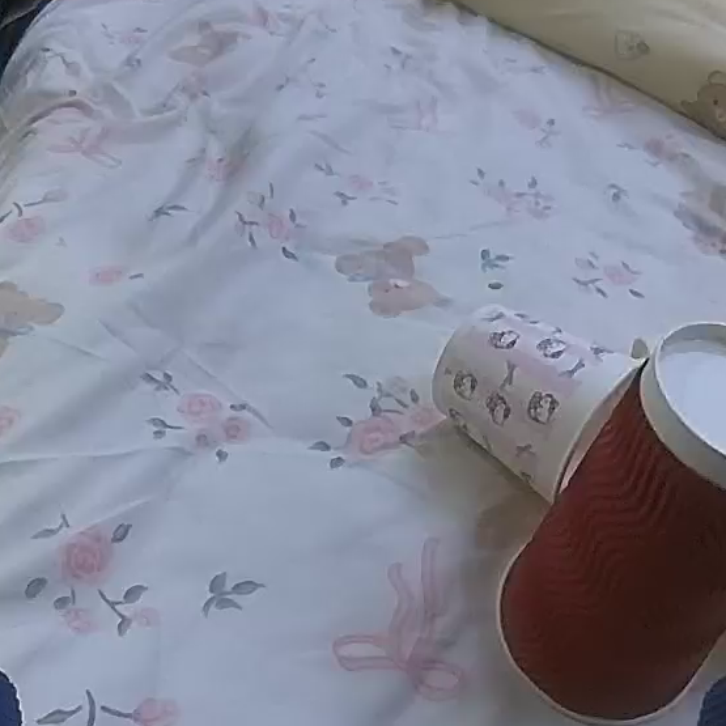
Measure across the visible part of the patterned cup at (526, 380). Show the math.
True size ≈ 5.5 cm
Edges: (483, 446), (560, 330)
Apparent size = sqrt((560 - 483)^2 + (446 - 330)^2) = 139 px
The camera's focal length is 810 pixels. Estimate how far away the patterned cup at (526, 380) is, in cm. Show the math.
Depth = focal length * true size / apparent size = 810 * 5.5 / 139 = 32.1 cm
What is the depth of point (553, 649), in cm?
25.6
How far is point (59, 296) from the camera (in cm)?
34.7
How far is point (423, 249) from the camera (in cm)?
42.8
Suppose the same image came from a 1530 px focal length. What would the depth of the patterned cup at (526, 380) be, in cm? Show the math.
Depth = focal length * true size / apparent size = 1530 * 5.5 / 139 = 60.5 cm
